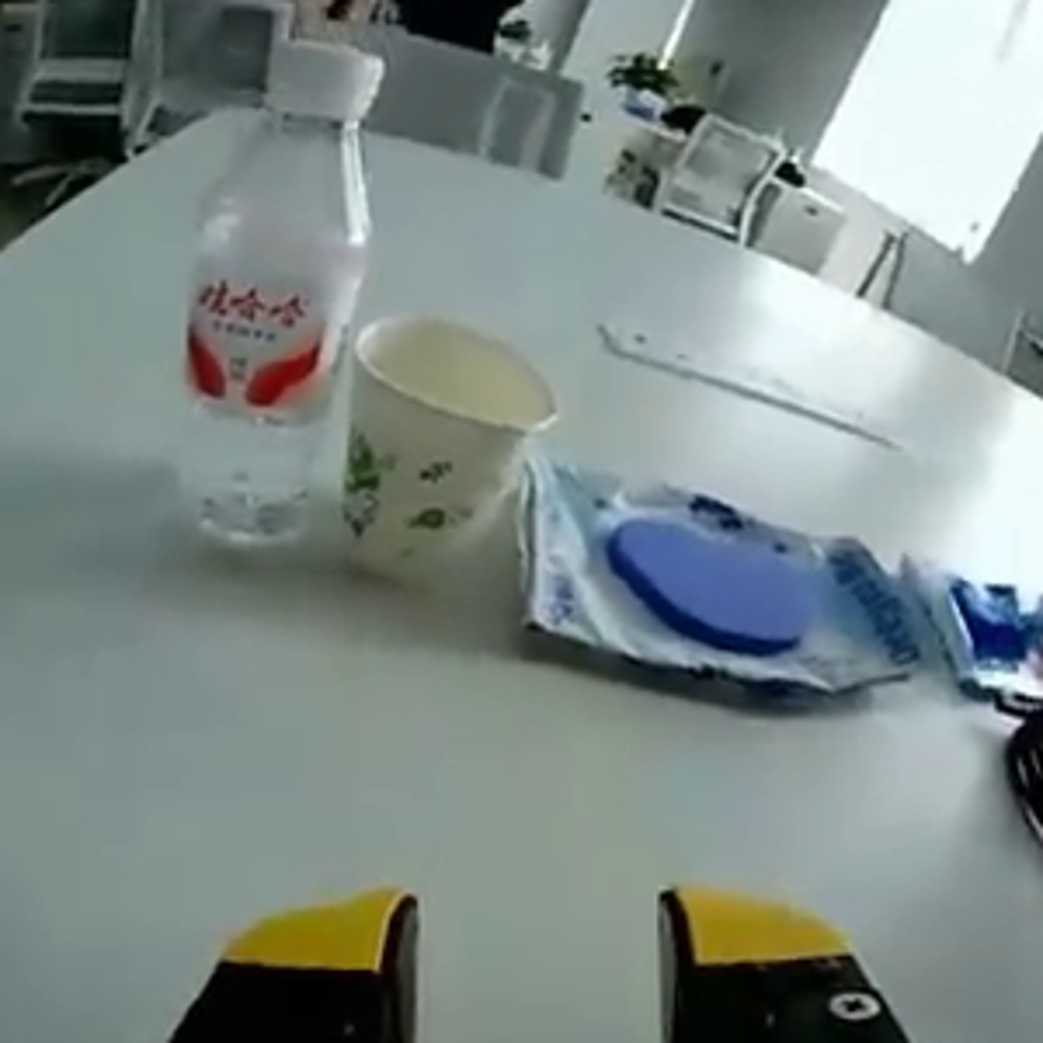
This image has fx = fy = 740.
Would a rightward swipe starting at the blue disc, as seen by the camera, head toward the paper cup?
No.
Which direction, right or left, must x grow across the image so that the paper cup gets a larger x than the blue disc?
Left.
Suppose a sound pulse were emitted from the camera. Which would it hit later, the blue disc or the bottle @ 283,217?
The blue disc.
